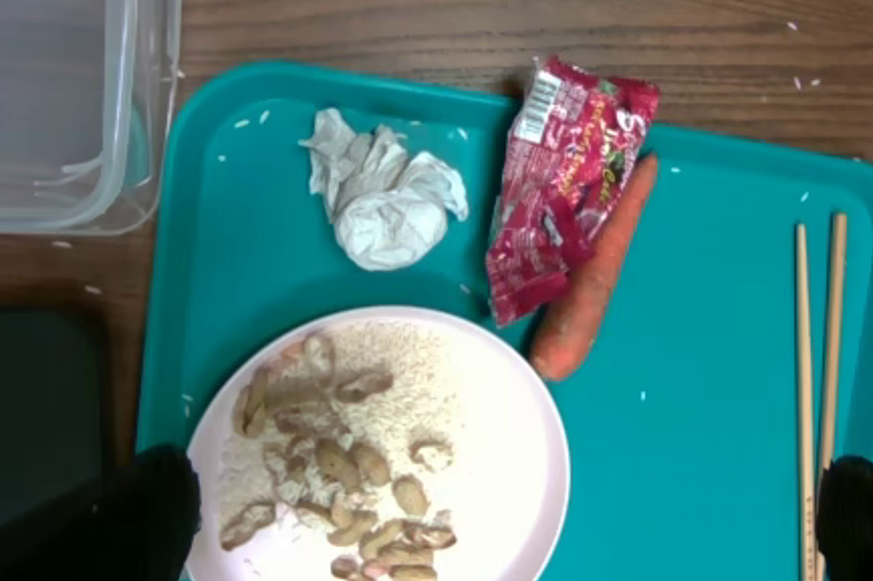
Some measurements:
If a person has spotted the red crinkled snack wrapper, is looking rightward in the picture the right advice for finding the white tissue? -> no
If the arm carries something sideways from the white tissue to the red crinkled snack wrapper, which direction does it move across the picture, right or left? -> right
